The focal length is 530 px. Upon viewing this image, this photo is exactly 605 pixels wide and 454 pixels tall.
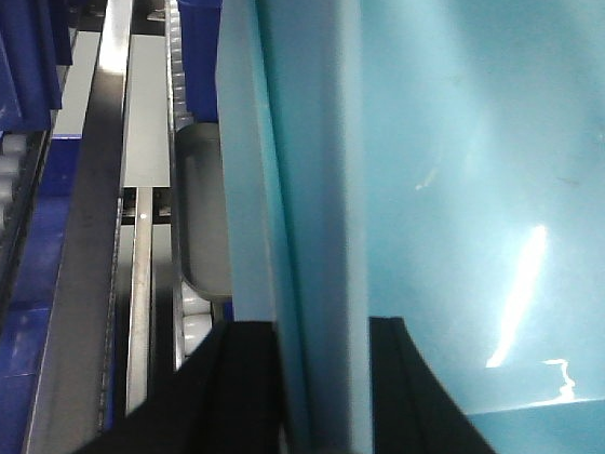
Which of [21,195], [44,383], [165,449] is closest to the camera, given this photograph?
[165,449]

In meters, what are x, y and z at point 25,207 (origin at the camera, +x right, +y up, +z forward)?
(-0.260, 0.019, 0.497)

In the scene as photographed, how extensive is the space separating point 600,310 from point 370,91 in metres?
0.13

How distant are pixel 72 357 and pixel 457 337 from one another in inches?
10.52

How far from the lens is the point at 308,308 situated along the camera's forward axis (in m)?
0.10

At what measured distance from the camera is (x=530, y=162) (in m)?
0.22

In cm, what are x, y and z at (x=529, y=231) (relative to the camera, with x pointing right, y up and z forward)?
(9.3, -0.2, 21.8)

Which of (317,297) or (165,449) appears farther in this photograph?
(317,297)

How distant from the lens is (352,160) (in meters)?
0.09

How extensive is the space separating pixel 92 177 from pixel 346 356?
0.46 metres

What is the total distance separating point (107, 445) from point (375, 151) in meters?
0.16

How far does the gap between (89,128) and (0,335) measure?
0.23 meters

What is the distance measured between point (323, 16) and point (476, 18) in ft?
0.48

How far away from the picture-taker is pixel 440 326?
21.3 centimetres

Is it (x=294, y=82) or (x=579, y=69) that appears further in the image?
(x=579, y=69)

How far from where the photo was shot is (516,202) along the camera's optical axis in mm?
218

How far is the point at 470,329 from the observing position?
215 mm

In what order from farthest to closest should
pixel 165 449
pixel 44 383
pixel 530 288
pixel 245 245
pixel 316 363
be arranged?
pixel 44 383, pixel 530 288, pixel 245 245, pixel 316 363, pixel 165 449

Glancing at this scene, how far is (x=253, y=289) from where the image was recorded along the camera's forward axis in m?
0.14

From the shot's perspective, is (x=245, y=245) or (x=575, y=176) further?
(x=575, y=176)

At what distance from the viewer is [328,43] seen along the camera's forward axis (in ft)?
0.30

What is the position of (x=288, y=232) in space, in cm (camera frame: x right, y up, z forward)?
(-0.3, -0.1, 11.4)

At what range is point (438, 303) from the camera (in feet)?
0.69
